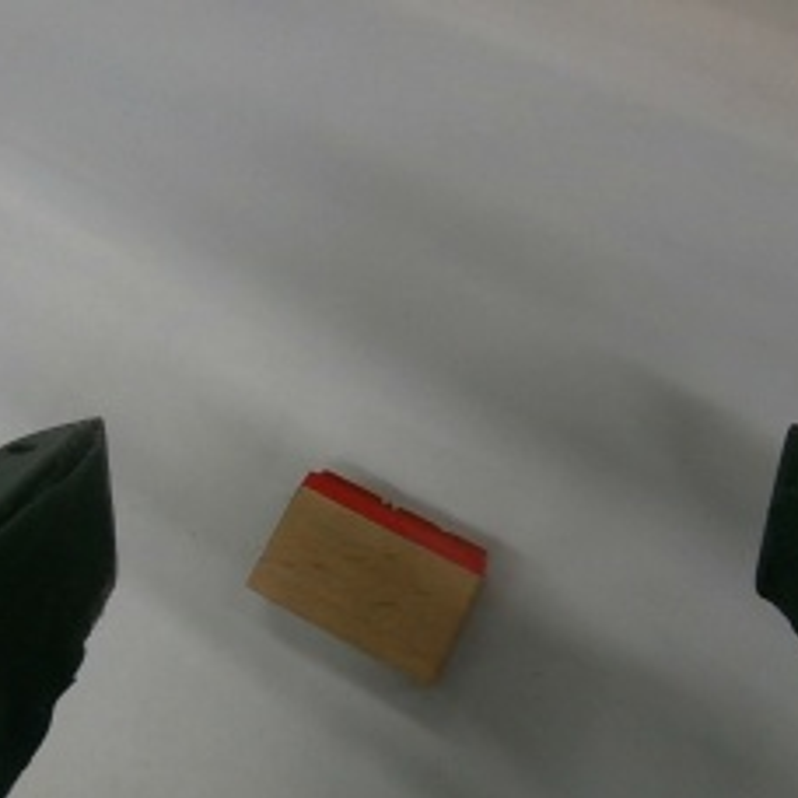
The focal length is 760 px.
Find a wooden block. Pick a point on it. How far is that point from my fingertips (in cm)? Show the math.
Where the fingertips would meet: pixel (419, 463), depth ≈ 11.2 cm
Wooden block: pixel (369, 575), depth ≈ 13.0 cm
Forward = object depth - fingertip depth = 13.0 - 11.2 = 1.8 cm
Right of the fingertips ≈ -0.7 cm
Down from the fingertips ≈ 2.0 cm
Total distance = √(forward² + right² + down²) = √(1.8² + (-0.7)² + 2.0²) = 2.8 cm
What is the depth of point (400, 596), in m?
0.128
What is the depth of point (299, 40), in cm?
18.7
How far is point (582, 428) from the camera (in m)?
0.149
